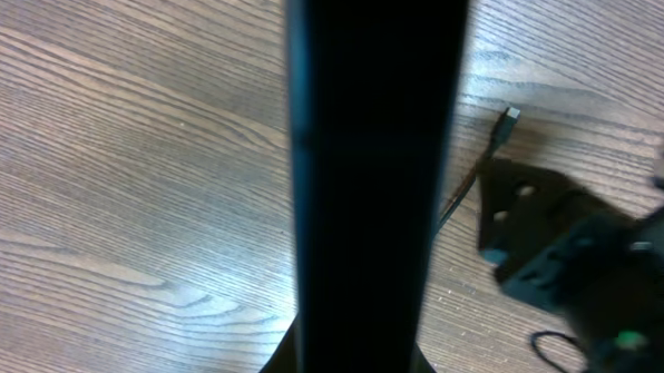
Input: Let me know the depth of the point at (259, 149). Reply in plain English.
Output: Looks like 11.6 inches.
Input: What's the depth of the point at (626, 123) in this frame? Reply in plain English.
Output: About 11.6 inches from the camera.
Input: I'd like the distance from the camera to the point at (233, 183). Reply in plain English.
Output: Depth: 11.9 inches.
